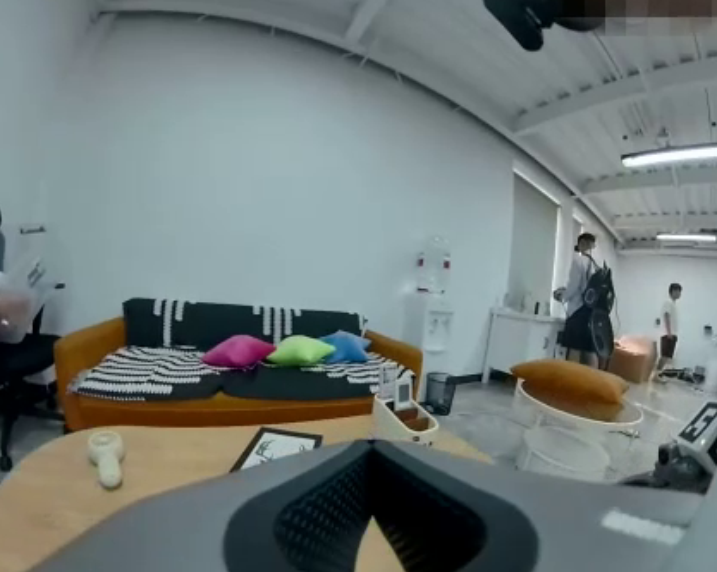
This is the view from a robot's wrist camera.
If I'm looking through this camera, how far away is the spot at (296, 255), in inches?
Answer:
67.1 inches
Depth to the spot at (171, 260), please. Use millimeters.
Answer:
1383 millimeters
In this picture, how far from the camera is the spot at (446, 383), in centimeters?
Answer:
171.9 centimeters
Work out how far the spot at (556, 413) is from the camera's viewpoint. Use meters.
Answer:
0.766 meters
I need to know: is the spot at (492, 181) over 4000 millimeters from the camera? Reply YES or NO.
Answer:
NO
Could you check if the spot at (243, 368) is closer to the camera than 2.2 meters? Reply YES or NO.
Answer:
YES
